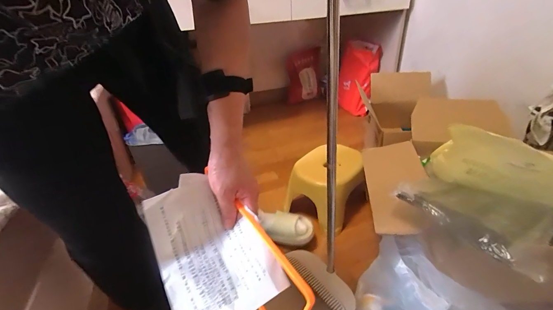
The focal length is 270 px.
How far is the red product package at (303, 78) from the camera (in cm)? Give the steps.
Edges: (302, 48), (302, 101)
True size ≈ 36.3 cm
Size in the image = 101 - 48 = 53 px
Distance = focal length × true size / size in the image = 270 × 36.3 / 53 = 184.9 cm
